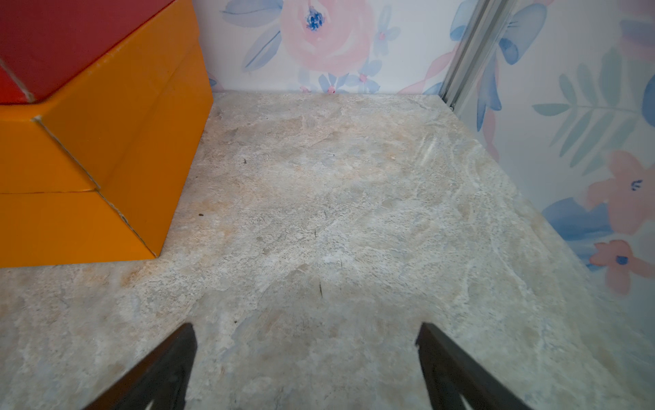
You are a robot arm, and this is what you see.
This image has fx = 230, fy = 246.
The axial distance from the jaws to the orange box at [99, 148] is 64mm.
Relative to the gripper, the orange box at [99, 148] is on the left.
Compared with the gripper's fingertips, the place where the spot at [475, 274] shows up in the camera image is higher.
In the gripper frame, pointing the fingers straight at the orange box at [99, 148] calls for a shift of 120mm left and 57mm up.
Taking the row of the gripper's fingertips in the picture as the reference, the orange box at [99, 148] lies above it.
